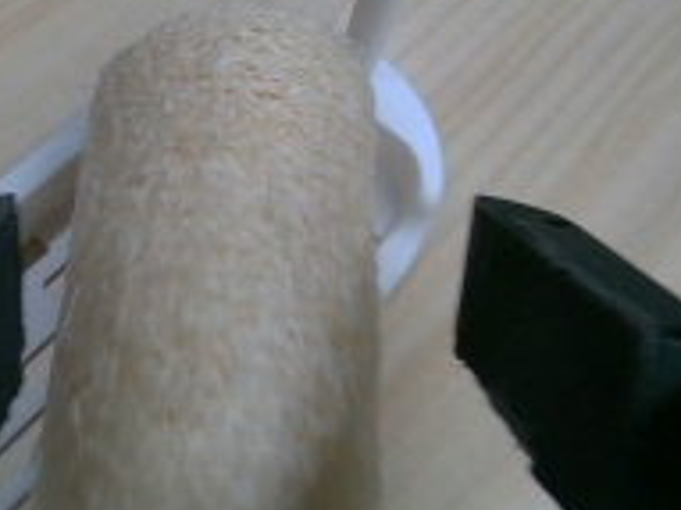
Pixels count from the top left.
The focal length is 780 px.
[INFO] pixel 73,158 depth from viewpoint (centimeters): 14
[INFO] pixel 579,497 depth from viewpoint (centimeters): 9
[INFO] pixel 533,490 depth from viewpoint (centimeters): 15
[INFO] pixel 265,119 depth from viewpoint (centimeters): 11
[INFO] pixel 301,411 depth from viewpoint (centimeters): 10
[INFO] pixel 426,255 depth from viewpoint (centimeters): 16
